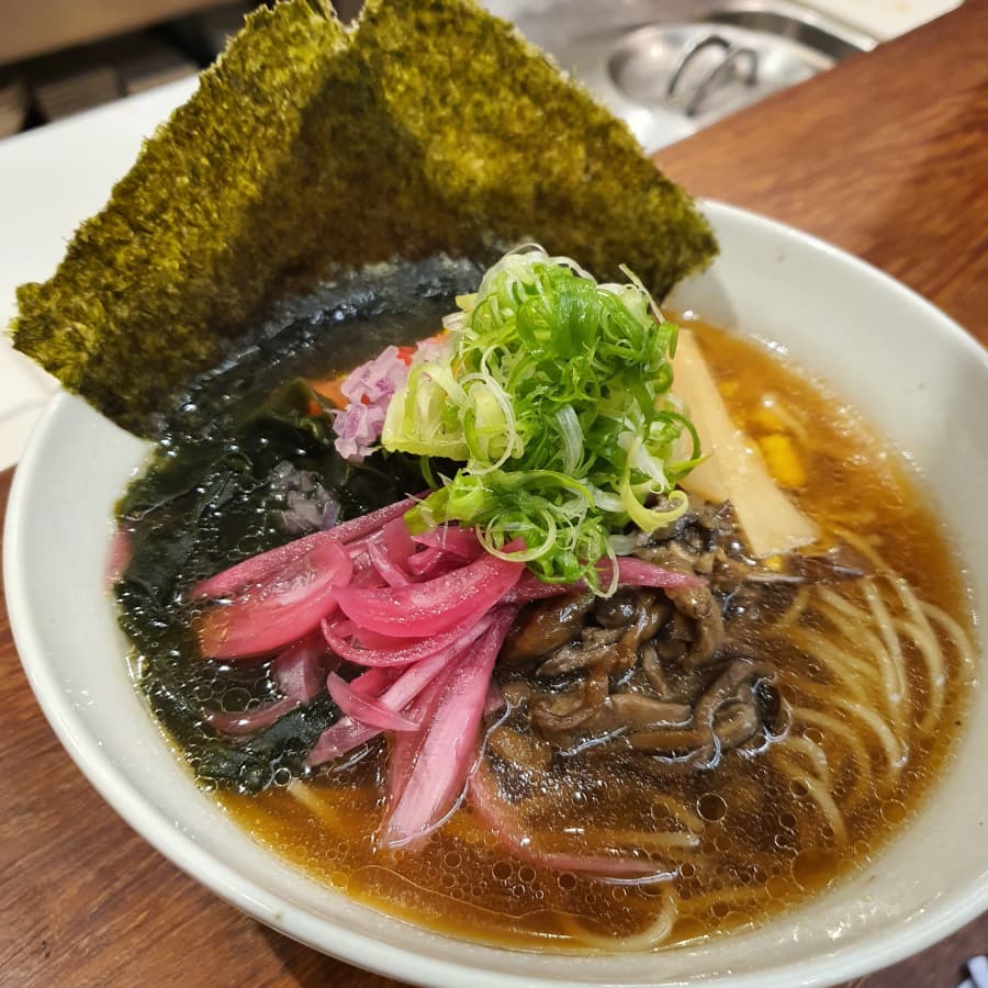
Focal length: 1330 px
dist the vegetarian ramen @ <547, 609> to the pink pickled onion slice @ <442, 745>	32mm
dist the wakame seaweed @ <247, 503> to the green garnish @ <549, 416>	73mm
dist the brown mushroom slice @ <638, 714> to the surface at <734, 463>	72mm
